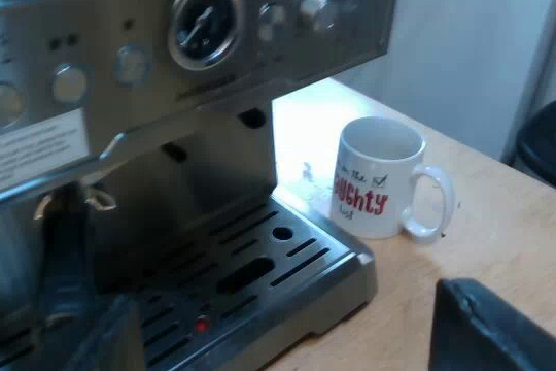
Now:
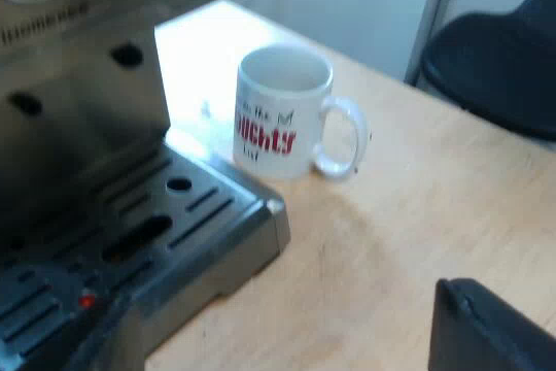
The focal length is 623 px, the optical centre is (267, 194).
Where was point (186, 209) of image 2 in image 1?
[287, 255]
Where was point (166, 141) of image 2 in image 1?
[273, 195]
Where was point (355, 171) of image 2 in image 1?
[442, 235]
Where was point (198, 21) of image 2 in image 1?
[303, 95]
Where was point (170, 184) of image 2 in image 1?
[275, 232]
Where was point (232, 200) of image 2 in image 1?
[327, 250]
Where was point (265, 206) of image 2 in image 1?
[356, 257]
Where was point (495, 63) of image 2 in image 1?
out of view
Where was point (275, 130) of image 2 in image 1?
[369, 192]
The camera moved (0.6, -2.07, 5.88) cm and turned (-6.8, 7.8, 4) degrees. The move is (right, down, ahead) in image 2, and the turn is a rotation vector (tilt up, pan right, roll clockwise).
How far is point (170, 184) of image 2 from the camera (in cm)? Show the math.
Same point in image 1: (275, 232)
Lens distortion: small
Corrected for the turn = (275, 232) rotated by (6.8, -7.8, -4) degrees = (190, 160)
Disparity in y = 160 − 184 = -24 px
Pixels from centre = 160 − 194 = -34 px
Depth = (focal length × move down − pixels from centre × move ahead) / disparity = (623 × (-2.07) − (-34) × 5.88) / (-24) = (-1289.61 − (-199.92)) / (-24) = -1089.69 / (-24) = 45.4 cm
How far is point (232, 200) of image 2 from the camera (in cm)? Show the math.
Same point in image 1: (327, 250)
Lens distortion: small
Corrected for the turn = (327, 250) rotated by (6.8, -7.8, -4) degrees = (243, 174)
Disparity in y = 174 − 200 = -26 px
Pixels from centre = 174 − 194 = -20 px
Depth = (focal length × move down − pixels from centre × move ahead) / disparity = (623 × (-2.07) − (-20) × 5.88) / (-26) = (-1289.61 − (-117.6)) / (-26) = -1172.01 / (-26) = 45.1 cm
